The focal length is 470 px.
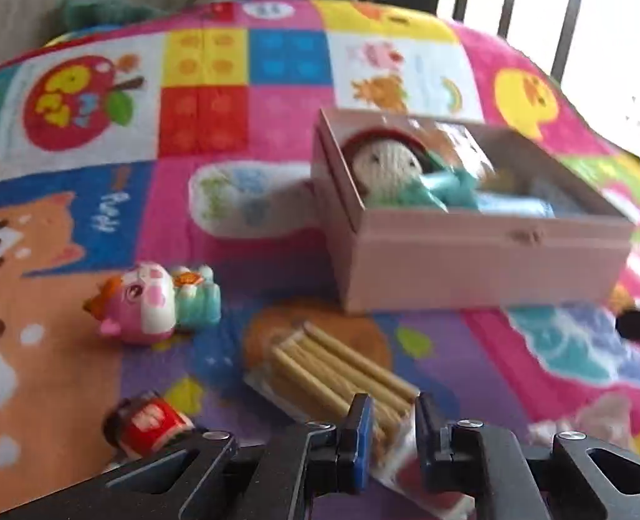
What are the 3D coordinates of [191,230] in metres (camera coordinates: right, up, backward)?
(-0.095, 0.022, -0.335)

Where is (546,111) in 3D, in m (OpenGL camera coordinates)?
(0.320, 0.221, -0.595)

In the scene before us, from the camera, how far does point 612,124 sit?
2.151 m

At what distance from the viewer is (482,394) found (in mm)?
222

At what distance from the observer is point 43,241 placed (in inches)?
12.24

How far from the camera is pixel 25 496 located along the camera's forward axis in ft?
0.493

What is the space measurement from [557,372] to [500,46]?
569 millimetres

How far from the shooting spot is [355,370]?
0.697 ft

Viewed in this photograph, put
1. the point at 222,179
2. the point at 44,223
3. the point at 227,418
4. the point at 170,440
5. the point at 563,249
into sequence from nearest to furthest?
the point at 170,440, the point at 227,418, the point at 563,249, the point at 44,223, the point at 222,179

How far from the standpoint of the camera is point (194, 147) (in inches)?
18.32

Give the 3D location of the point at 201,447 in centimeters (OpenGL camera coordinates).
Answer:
(-2.5, -3.8, -8.8)

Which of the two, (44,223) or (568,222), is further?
(44,223)

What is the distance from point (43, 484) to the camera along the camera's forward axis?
157 millimetres

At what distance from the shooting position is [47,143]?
0.428 m

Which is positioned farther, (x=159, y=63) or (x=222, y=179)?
(x=159, y=63)

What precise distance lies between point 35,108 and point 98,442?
1.381 feet

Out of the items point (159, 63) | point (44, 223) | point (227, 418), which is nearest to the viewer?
point (227, 418)

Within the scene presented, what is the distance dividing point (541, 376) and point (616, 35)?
263.5 cm

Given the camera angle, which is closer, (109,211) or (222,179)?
(109,211)

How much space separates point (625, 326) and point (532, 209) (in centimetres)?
12.2

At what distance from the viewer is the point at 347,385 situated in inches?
7.92

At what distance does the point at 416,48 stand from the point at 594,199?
36.7cm

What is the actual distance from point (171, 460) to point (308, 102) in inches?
18.74
